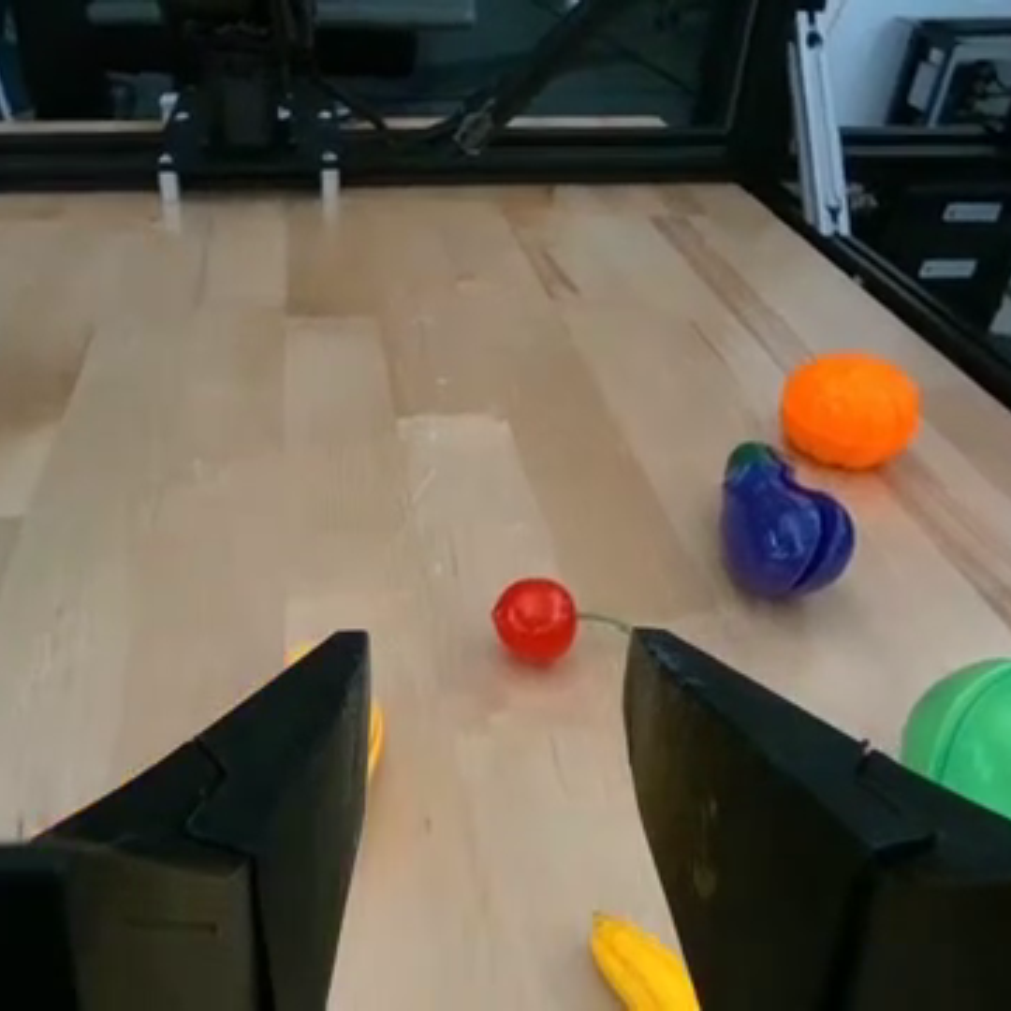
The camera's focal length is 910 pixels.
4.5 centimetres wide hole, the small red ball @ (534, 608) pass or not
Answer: Yes
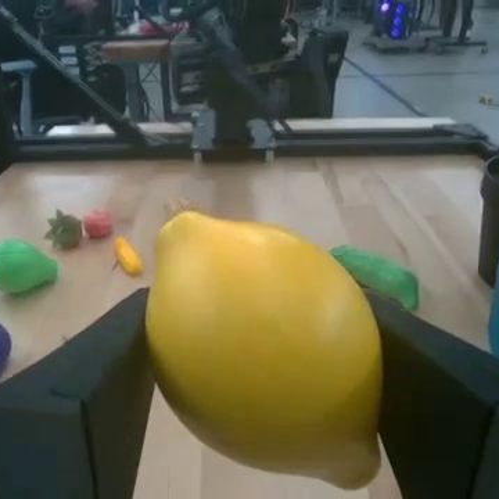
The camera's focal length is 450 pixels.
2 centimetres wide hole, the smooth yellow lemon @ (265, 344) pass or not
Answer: No
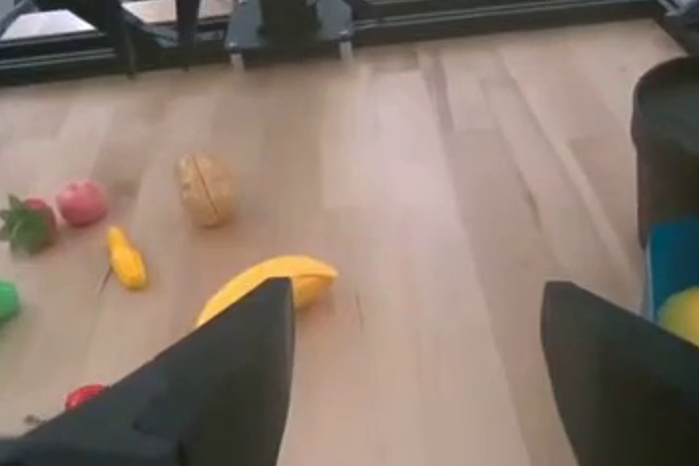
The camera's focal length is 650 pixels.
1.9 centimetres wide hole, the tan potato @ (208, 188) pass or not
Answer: No
